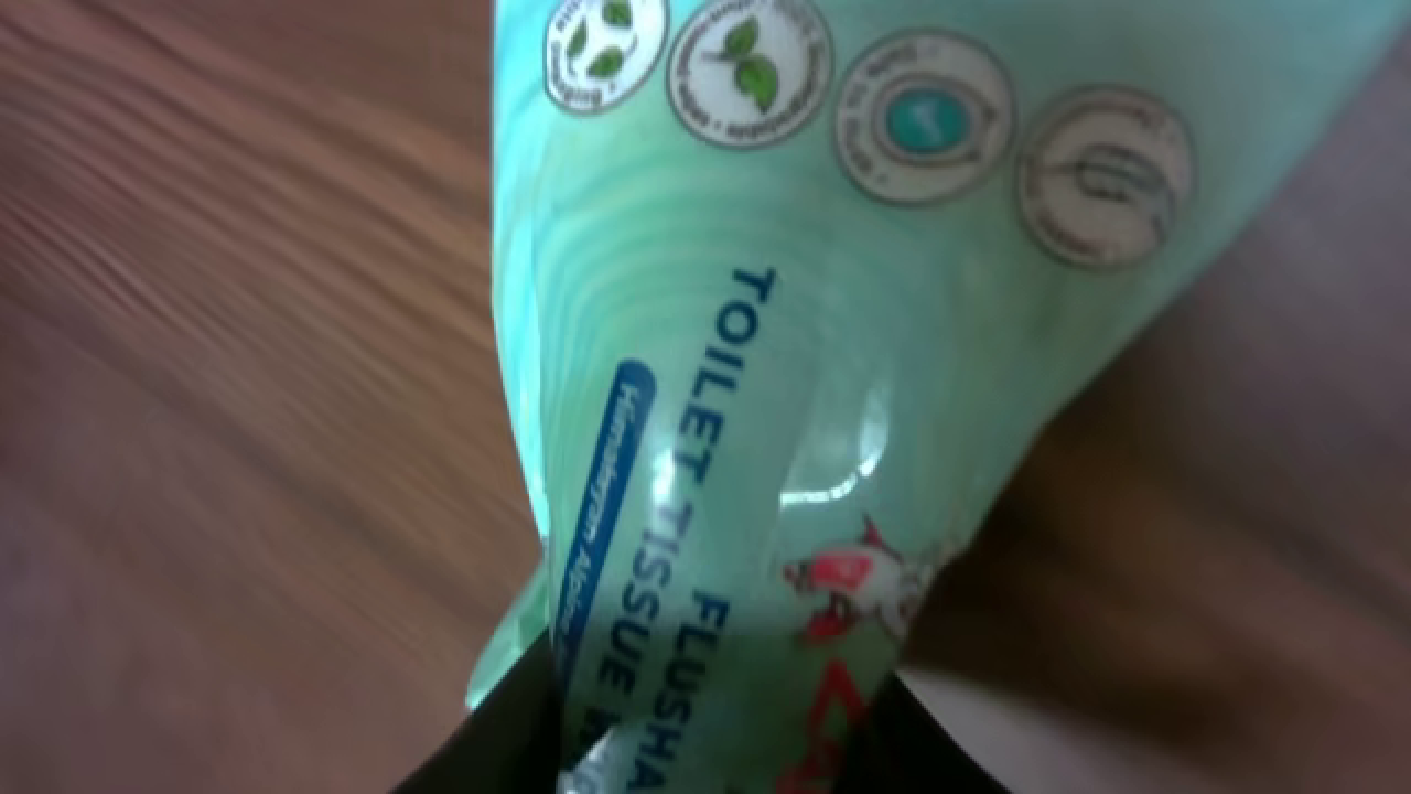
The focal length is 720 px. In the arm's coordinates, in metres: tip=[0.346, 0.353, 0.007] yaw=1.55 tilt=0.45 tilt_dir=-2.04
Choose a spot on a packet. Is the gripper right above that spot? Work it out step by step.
Packet: at (860, 208)
Where the gripper would land: (735, 607)
Error right in the picture ≈ 0.020 m
Error up in the picture ≈ 0.057 m
Picture right, in the arm's axes = (cos(yaw), sin(yaw)) = (cos(1.55), sin(1.55)) = (0.021, 1.000)
Picture up, in the arm's axes = (-sin(yaw), cos(yaw)) = (-1.000, 0.021)
Move = error right × picture right + error up × picture up = 0.020 × (0.021, 1.000) + 0.057 × (-1.000, 0.021) = (-0.057, 0.021) m
Target = tip + move = (0.346, 0.353) + (-0.057, 0.021) = (0.289, 0.374) m
Length of the move = √((-0.057)² + 0.021²) = 0.061 m
Lined up (within 0.02 m)? 0.061 ≥ 0.02, so no
